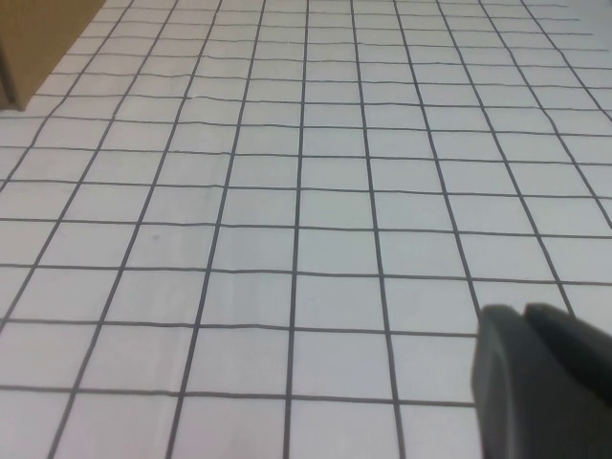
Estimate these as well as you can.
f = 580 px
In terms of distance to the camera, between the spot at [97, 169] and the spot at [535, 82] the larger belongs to the spot at [535, 82].
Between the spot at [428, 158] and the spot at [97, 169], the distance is 0.22 m.
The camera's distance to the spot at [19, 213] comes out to 0.35 m.
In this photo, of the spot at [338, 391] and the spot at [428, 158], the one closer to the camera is the spot at [338, 391].
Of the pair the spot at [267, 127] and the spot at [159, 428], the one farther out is the spot at [267, 127].
